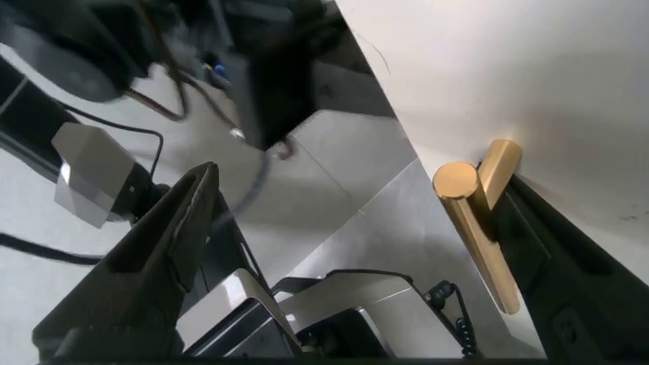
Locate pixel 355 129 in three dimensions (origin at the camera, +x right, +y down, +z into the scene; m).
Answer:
(0.072, -0.113, 0.755)

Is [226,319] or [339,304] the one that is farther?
[339,304]

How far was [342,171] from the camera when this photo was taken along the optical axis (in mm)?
819

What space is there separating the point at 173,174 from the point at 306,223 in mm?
369

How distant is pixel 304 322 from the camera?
61.2 centimetres

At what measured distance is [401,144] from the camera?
2.767 feet

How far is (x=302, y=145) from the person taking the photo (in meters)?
0.73

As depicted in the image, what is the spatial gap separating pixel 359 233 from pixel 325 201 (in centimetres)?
15.4

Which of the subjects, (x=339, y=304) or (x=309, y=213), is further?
(x=309, y=213)

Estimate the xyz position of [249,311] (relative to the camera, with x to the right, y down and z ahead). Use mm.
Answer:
(-92, 165, 400)

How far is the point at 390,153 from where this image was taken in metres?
0.84

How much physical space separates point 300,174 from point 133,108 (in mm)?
368

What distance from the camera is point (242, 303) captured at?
0.40m

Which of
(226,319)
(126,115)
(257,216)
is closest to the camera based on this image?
(226,319)

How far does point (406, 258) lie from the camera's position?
81.7 cm

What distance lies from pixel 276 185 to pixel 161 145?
10.30 inches

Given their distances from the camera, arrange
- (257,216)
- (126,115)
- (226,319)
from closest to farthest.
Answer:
1. (226,319)
2. (126,115)
3. (257,216)

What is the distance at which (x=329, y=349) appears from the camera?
591mm

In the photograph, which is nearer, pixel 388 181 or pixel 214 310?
pixel 214 310

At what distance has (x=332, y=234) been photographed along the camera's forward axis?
0.96m

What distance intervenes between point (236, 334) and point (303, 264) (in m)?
0.60

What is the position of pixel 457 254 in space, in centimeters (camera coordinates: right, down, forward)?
(30.9, 17.7, 75.2)

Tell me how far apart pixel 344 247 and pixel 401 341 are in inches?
15.65
